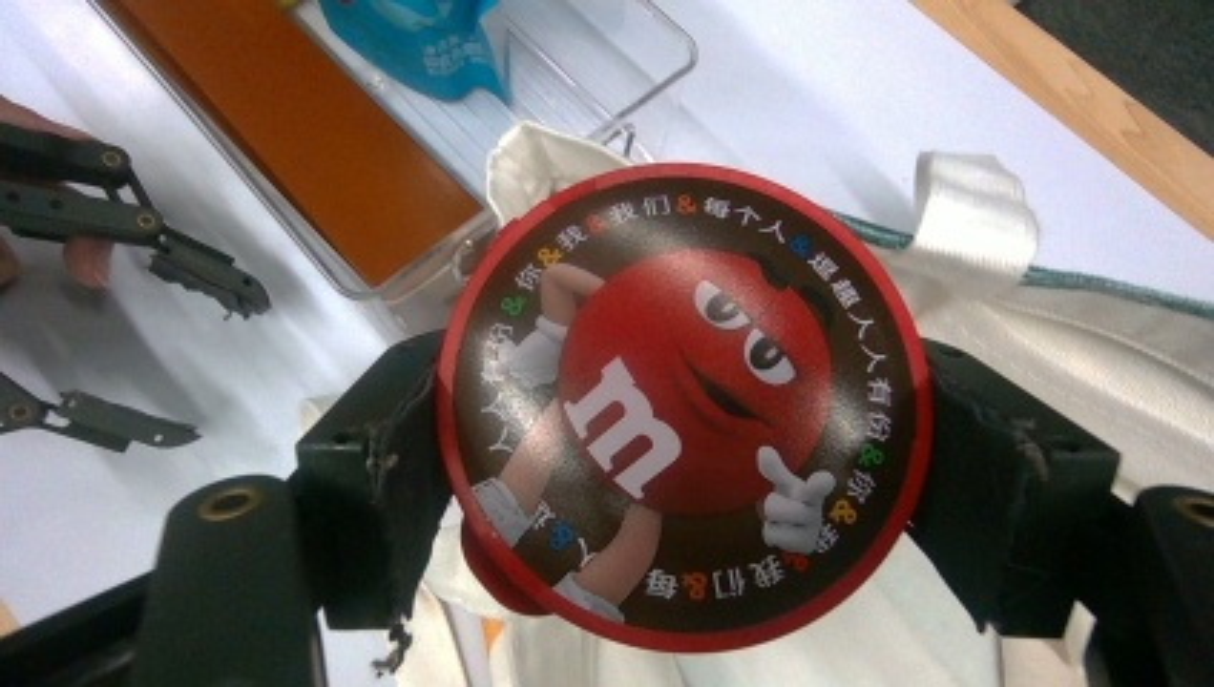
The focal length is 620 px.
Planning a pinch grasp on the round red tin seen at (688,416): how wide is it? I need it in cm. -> 6.4 centimetres
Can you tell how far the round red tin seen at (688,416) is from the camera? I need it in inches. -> 3.2 inches
